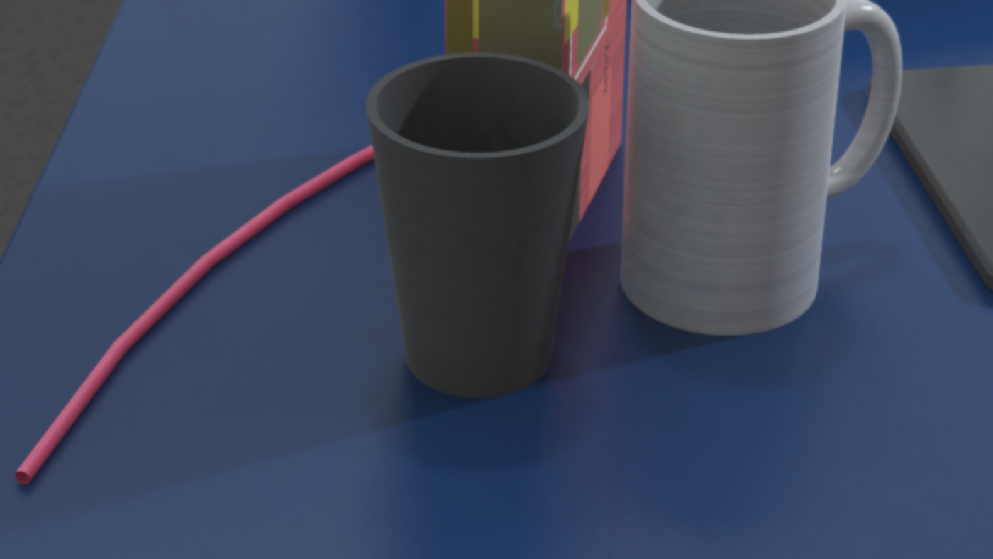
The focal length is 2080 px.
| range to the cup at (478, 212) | 24.1in |
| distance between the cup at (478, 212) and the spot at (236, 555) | 4.8in |
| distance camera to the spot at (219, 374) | 26.4in |
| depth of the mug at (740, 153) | 25.7in |
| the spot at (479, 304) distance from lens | 25.0in |
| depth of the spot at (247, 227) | 29.0in |
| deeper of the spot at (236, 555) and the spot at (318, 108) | the spot at (318, 108) |
